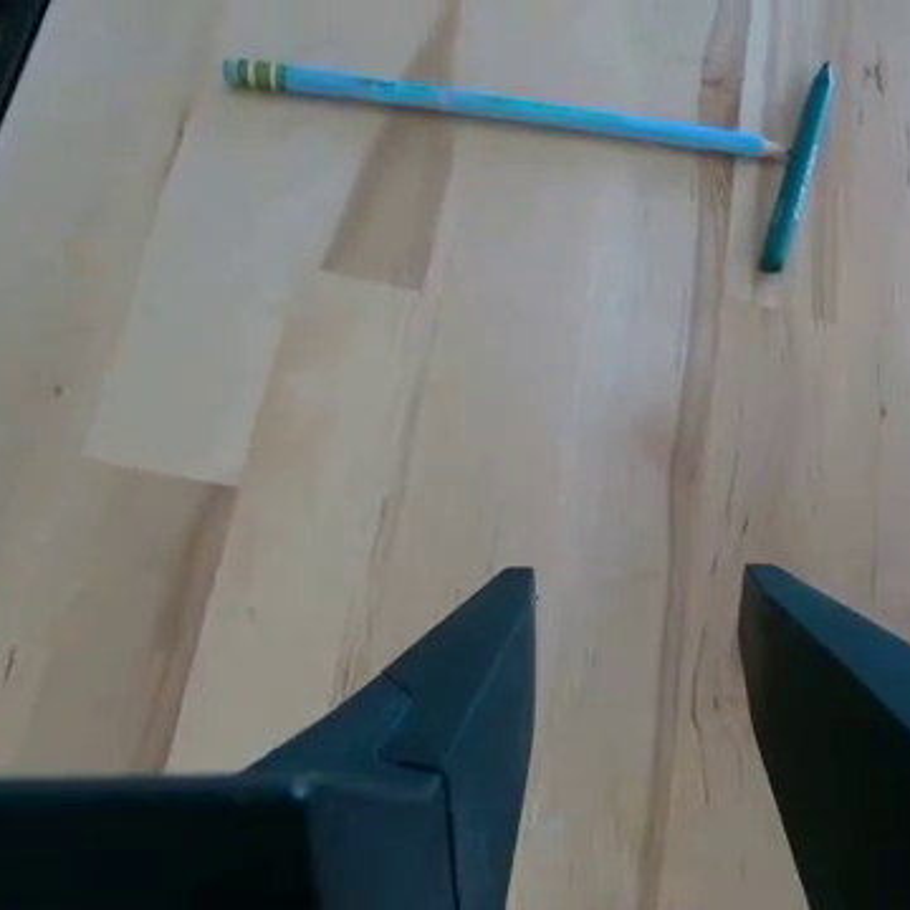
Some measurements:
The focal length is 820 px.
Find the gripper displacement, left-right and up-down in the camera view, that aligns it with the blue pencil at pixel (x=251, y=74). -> left: 10.9 centimetres, then up: 7.9 centimetres
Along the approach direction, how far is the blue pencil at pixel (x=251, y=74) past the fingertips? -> 18.7 centimetres
